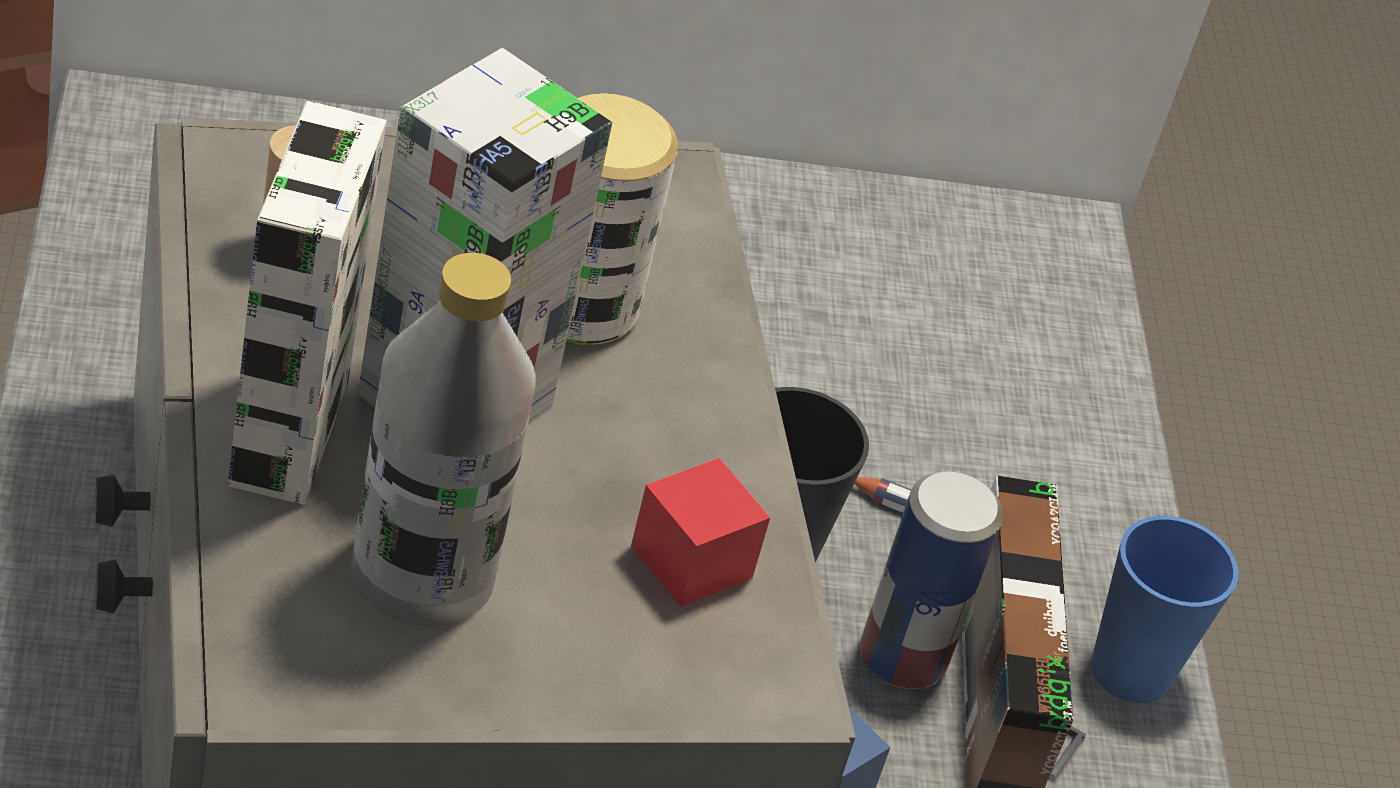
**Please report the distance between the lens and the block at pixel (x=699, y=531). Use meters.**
1.43m

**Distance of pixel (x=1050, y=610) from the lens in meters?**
1.68m

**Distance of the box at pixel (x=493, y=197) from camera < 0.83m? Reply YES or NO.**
NO

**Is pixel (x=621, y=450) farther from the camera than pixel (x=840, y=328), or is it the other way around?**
Pixel (x=840, y=328)

